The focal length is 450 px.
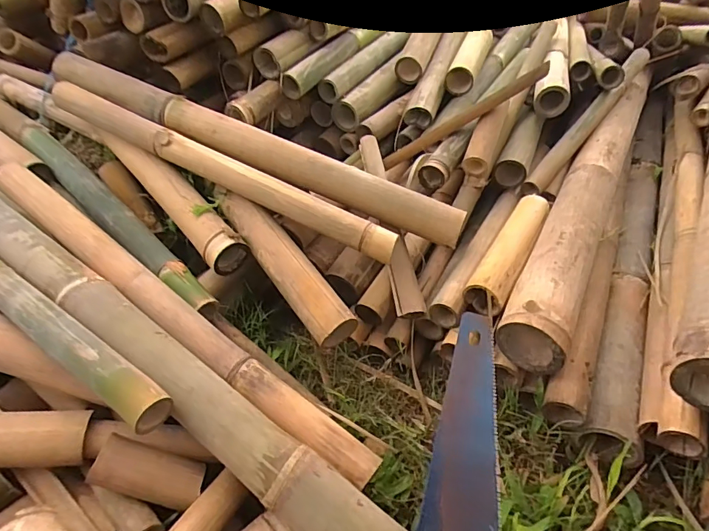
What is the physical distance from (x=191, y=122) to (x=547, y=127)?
0.75 metres

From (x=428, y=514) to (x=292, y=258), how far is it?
0.39 m

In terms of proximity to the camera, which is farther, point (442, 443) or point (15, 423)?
point (15, 423)

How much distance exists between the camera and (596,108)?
97.1 cm

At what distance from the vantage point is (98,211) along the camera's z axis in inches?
30.08

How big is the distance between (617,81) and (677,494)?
0.82 m

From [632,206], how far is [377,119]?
0.56 meters

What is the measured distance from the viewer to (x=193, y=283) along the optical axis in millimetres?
692

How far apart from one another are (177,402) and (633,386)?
0.60 m

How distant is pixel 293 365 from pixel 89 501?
33.2cm

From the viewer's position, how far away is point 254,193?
0.74 m

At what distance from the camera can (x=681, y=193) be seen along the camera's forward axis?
843 millimetres

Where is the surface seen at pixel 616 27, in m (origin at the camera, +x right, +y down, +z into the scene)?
(0.676, -0.615, 1.168)

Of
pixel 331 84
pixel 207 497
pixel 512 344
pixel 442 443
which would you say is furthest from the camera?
pixel 331 84

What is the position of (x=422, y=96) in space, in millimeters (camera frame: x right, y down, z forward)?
(141, -349, 933)

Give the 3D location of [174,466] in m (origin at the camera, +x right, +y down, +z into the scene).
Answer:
(-0.217, 0.242, 0.545)

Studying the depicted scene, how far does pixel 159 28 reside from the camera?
860 millimetres

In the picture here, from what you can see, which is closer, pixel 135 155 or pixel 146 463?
pixel 146 463

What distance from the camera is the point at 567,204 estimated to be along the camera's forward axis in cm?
76.5

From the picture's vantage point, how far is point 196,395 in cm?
53.5

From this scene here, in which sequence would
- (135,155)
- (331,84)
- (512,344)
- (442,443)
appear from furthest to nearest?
(331,84) > (135,155) > (512,344) > (442,443)

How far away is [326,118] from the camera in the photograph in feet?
3.35

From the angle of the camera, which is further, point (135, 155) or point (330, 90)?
point (330, 90)
